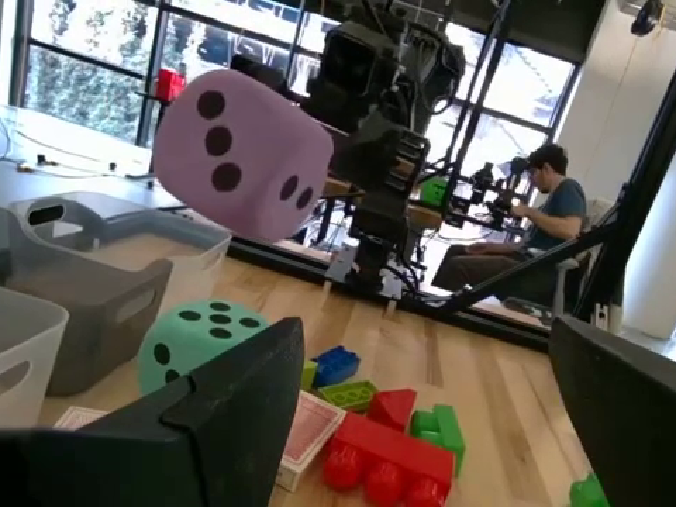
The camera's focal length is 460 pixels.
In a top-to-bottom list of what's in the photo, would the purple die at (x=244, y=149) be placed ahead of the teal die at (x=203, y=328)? Yes.
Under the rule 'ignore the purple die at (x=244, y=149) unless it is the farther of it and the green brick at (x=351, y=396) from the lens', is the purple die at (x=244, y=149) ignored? Yes.
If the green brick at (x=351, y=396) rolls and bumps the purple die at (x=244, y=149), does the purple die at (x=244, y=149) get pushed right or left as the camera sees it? Left.
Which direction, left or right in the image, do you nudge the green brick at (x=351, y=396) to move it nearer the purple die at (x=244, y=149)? Left.
